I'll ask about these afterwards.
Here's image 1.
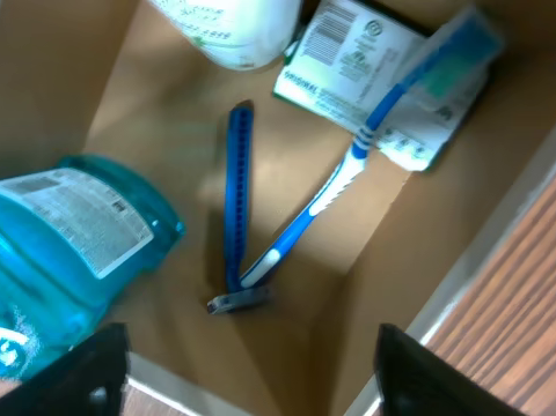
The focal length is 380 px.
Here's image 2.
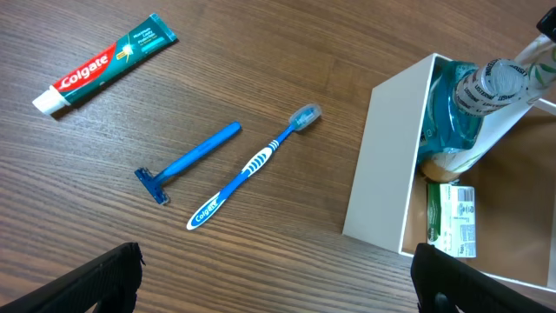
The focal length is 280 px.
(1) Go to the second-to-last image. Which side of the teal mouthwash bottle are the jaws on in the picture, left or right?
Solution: Right.
